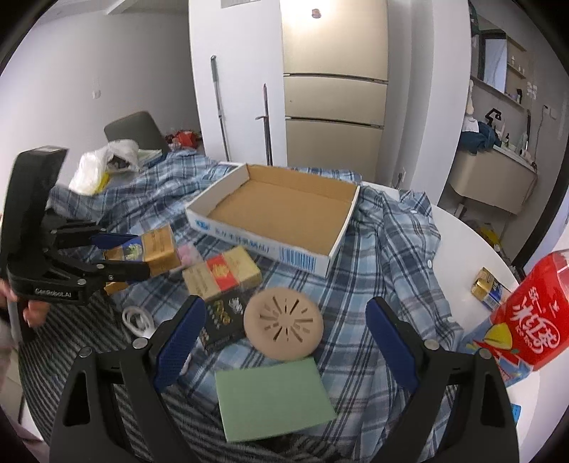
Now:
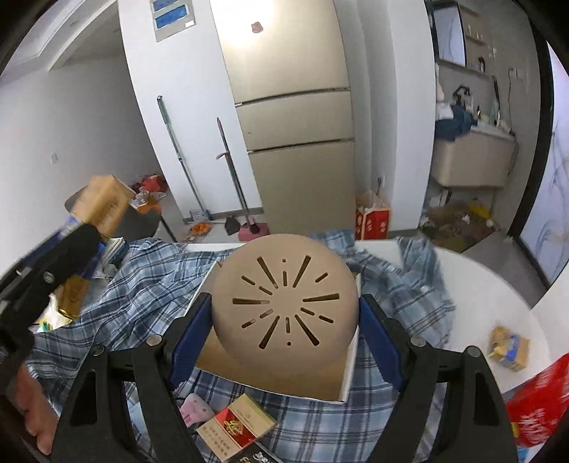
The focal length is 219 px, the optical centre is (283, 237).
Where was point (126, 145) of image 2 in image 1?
[168, 97]
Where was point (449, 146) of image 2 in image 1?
[470, 158]
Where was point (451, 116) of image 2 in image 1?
[476, 131]
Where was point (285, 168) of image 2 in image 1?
[316, 139]
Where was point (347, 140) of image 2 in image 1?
[377, 127]
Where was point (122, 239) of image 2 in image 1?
[159, 152]
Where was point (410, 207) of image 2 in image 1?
hidden
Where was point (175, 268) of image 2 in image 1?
[205, 172]
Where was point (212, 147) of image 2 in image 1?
[253, 111]
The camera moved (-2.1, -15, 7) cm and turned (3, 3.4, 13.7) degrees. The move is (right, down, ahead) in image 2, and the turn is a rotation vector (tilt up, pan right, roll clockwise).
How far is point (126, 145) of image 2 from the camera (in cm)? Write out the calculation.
Match in image 1: (168, 97)
Lens distortion: too large to triangulate
Depth: about 230.6 cm
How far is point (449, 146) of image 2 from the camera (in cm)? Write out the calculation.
Match in image 1: (470, 158)
Lens distortion: too large to triangulate
Depth: about 89.8 cm
